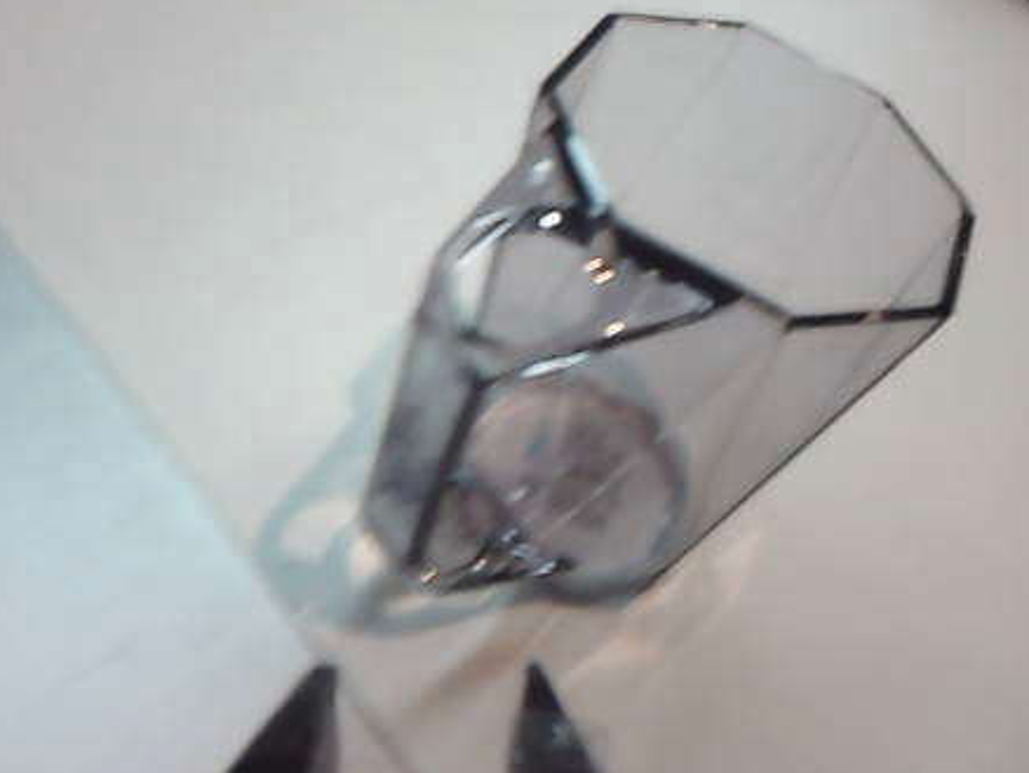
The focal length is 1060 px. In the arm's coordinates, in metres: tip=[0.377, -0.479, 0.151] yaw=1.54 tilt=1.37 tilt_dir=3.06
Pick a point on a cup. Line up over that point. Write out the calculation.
Cup: at (703, 301)
Spot straight below the gripper: below the image
Error right in the image ≈ 0.036 m
Error up in the image ≈ 0.072 m
Image right, in the arm's axes = (cos(yaw), sin(yaw)) = (cos(1.54), sin(1.54)) = (0.031, 1.000)
Image up, in the arm's axes = (-sin(yaw), cos(yaw)) = (-1.000, 0.031)
Move = error right × image right + error up × image up = 0.036 × (0.031, 1.000) + 0.072 × (-1.000, 0.031) = (-0.071, 0.038) m
New position = tip + move = (0.377, -0.479) + (-0.071, 0.038) = (0.306, -0.441) m
Distance to move = √((-0.071)² + 0.038²) = 0.081 m
Lined up to begin with (within 0.02 m)? 0.081 ≥ 0.02, so no
